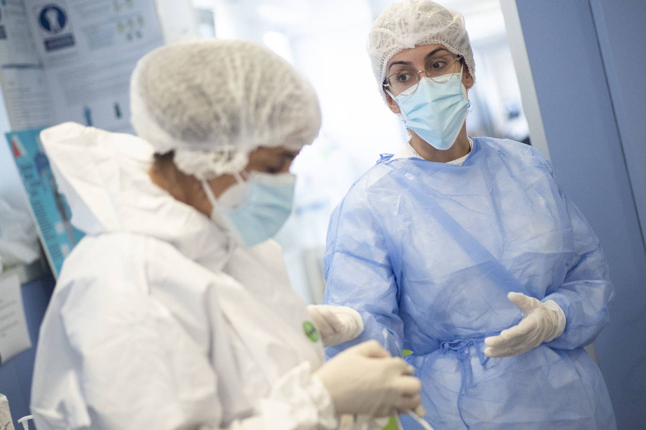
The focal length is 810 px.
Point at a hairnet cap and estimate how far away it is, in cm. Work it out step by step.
Position in the image: (219, 104)
Edges: (130, 99), (319, 110)
Span in pixels = √((319 - 130)² + (110 - 99)²) = 189 px
Physical span ≈ 22.7 cm
Depth = focal length × physical span / span in pixels = 810 × 22.7 / 189 = 97.3 cm
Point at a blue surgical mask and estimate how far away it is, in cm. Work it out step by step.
Position in the image: (255, 205)
Edges: (211, 218), (293, 193)
Span in pixels = √((293 - 211)² + (218 - 193)²) = 86 px
Physical span ≈ 10.9 cm
Depth = focal length × physical span / span in pixels = 810 × 10.9 / 86 = 102.7 cm
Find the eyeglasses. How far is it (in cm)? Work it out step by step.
Position in the image: (431, 71)
Edges: (385, 87), (461, 59)
Span in pixels = √((461 - 385)² + (87 - 59)²) = 81 px
Physical span ≈ 14.8 cm
Depth = focal length × physical span / span in pixels = 810 × 14.8 / 81 = 148.0 cm
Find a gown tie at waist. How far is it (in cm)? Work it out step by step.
Position in the image: (466, 362)
Edges: (462, 423), (467, 338)
Span in pixels = √((467 - 462)² + (423 - 338)²) = 85 px
Physical span ≈ 14.1 cm
Depth = focal length × physical span / span in pixels = 810 × 14.1 / 85 = 134.4 cm
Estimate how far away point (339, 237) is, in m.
1.414
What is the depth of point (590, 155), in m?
1.787
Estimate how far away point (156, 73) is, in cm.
96.3
